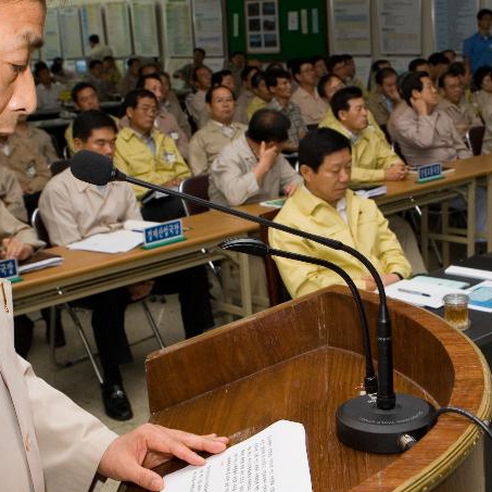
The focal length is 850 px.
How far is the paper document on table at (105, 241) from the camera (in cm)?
353.3
